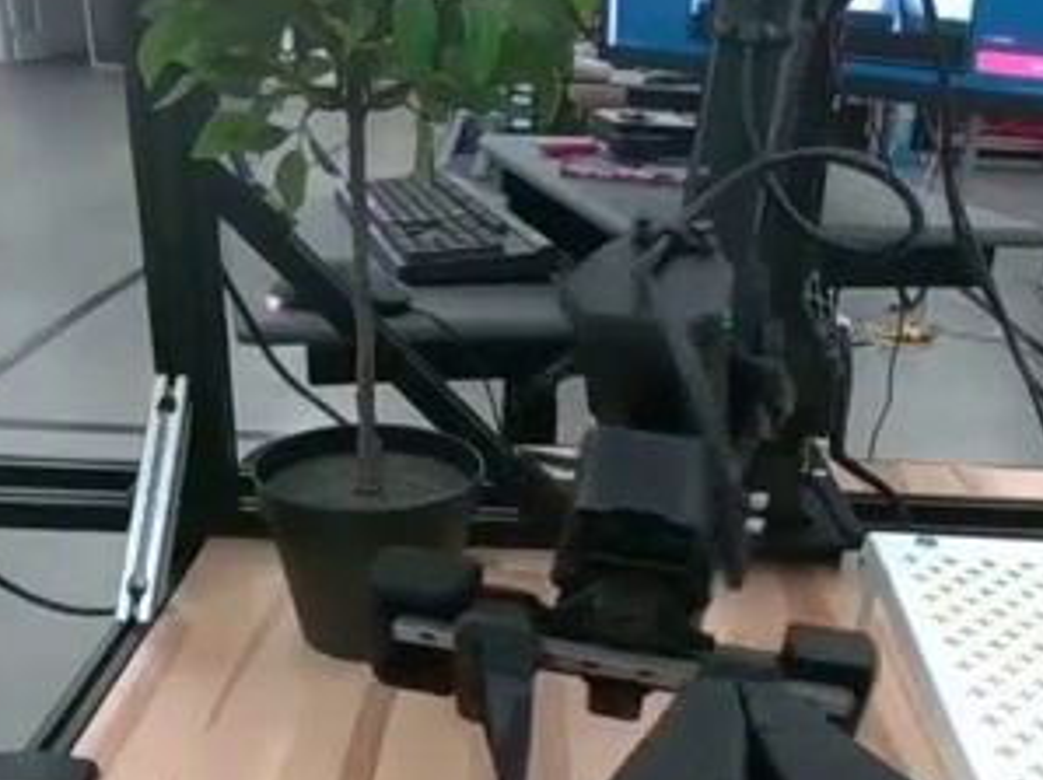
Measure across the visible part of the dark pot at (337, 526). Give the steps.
Physical span ~ 10.6 cm
Edges: (282, 562), (479, 498)
Span in the image = sqrt((479 - 282)**2 + (562 - 498)**2) = 207 px
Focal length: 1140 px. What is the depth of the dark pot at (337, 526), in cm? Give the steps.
Distance from the camera = focal length * physical span / span in the image = 1140 * 10.6 / 207 = 58.4 cm
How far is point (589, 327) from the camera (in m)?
0.400
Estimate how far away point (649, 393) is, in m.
0.400
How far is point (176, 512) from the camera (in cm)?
66.5
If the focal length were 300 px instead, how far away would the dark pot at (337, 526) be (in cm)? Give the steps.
Distance from the camera = focal length * physical span / span in the image = 300 * 10.6 / 207 = 15.4 cm
